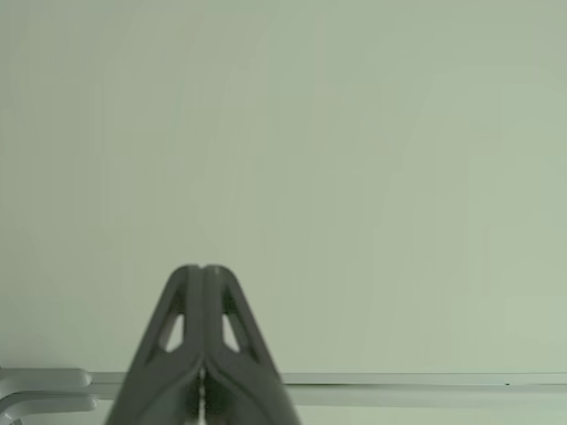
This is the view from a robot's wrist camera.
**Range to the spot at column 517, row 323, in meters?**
0.916 meters

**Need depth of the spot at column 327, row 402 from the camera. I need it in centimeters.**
97.3 centimeters

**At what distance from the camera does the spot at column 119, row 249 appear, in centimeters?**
80.6 centimeters

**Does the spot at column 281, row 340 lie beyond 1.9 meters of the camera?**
nope

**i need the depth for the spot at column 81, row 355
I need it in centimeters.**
89.7 centimeters

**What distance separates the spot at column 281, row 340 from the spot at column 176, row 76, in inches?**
18.1 inches

